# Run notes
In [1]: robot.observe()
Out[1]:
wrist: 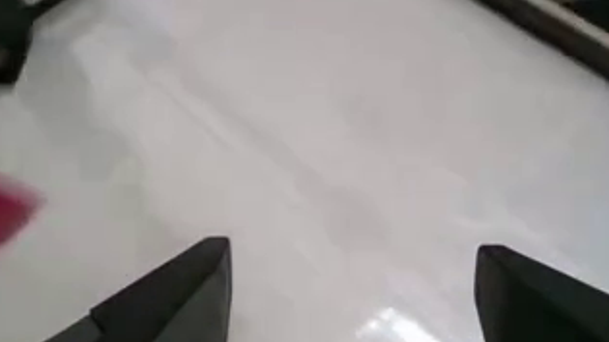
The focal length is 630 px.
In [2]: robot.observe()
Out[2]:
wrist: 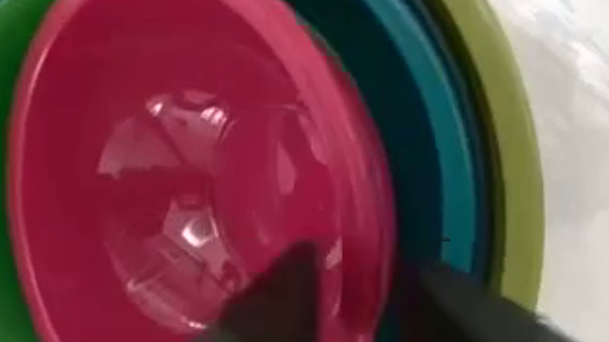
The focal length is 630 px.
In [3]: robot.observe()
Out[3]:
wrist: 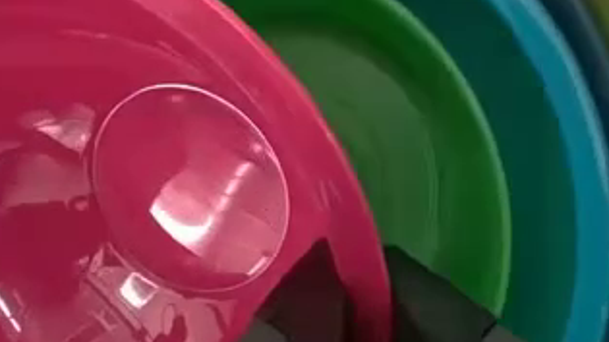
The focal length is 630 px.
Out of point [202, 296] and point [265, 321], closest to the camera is point [265, 321].
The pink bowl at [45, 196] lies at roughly 0.148 m from the camera.
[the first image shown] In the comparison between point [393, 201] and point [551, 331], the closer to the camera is point [551, 331].
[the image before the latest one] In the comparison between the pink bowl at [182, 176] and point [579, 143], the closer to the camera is the pink bowl at [182, 176].
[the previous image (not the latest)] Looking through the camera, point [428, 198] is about 0.116 m away.
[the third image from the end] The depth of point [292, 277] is 0.531 m.
